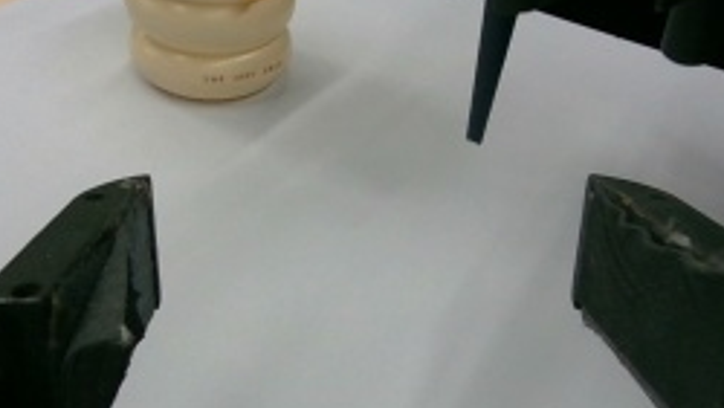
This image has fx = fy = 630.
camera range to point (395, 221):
33 centimetres
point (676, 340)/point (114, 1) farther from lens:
point (114, 1)
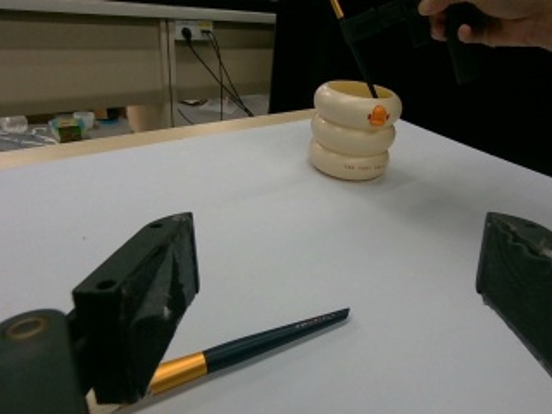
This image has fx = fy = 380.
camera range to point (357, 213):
39 centimetres
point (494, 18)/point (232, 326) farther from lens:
point (494, 18)
